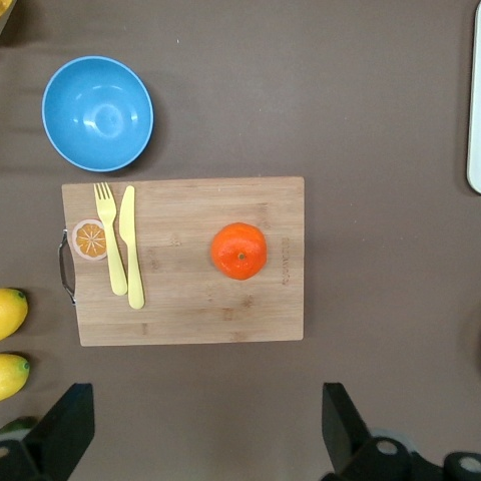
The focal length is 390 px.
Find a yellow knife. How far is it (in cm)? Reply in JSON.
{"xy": [126, 212], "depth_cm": 53.0}
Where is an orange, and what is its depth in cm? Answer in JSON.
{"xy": [237, 248], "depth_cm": 48.6}
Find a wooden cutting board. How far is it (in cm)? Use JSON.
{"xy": [195, 306], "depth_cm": 56.2}
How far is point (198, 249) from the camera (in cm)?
54.4
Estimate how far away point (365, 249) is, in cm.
55.9
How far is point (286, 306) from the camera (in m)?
0.561
